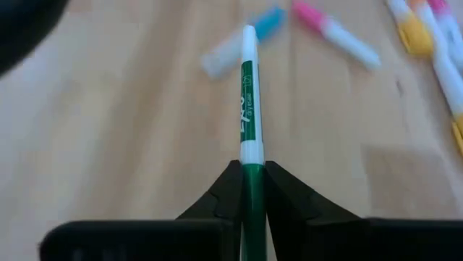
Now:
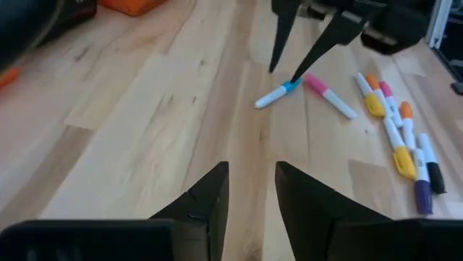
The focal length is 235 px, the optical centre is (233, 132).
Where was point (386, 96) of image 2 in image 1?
[439, 14]
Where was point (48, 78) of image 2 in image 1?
out of view
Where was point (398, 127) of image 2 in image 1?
[460, 69]
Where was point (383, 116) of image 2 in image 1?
[430, 53]
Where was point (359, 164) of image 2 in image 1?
[385, 151]
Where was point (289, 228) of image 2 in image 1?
on the gripper
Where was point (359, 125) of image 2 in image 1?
[386, 75]
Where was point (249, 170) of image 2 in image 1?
[183, 186]
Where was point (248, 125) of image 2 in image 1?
[190, 103]
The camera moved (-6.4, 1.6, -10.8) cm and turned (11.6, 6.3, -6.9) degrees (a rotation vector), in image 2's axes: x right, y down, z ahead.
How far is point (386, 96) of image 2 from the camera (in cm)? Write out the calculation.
Match in image 1: (439, 14)
Lens distortion: small
Corrected for the turn = (439, 14) rotated by (-11.6, -6.3, 6.9) degrees = (394, 95)
Shift in x = 394 - 386 = 8 px, too small to triangulate
Estimated depth ~ 32.6 cm
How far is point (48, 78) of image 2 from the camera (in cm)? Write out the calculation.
Match in image 1: out of view, so can't triangulate
Estimated depth ~ 26.8 cm
